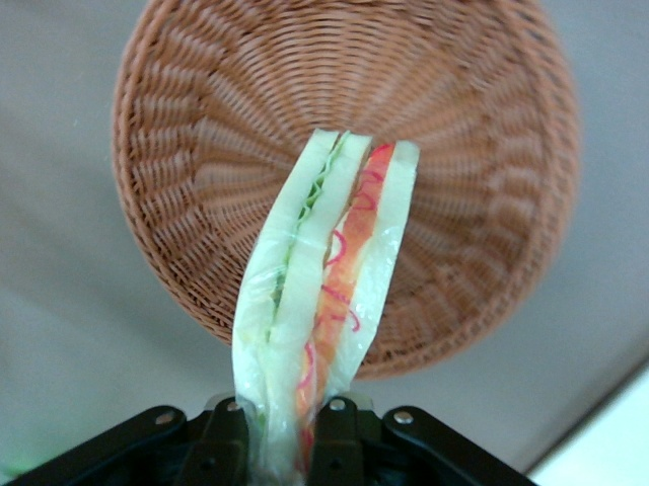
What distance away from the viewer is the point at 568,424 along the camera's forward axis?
1.082 feet

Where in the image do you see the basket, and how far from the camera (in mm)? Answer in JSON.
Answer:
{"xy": [477, 182], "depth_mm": 268}

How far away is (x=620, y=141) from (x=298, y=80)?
21.4 cm

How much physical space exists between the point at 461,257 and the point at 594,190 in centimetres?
9.8

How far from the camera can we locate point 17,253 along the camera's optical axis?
0.39m

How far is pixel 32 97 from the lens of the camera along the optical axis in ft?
1.06

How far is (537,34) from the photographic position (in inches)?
7.68

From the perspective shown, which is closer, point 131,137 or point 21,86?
point 131,137

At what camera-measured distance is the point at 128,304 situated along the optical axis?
0.38 m

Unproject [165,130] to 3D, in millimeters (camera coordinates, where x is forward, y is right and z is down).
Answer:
(280, -115, -85)

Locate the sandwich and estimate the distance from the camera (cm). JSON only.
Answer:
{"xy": [325, 294], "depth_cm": 13.7}

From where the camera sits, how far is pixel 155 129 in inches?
10.82

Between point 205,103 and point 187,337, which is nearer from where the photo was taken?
point 205,103

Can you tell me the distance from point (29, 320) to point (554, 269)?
1.642 feet

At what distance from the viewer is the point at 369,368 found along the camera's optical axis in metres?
0.28

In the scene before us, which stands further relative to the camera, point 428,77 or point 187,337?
point 187,337

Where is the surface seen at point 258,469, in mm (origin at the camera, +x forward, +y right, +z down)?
(115, -20, 65)

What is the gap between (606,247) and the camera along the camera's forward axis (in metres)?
0.28

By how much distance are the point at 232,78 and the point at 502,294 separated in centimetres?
23.3
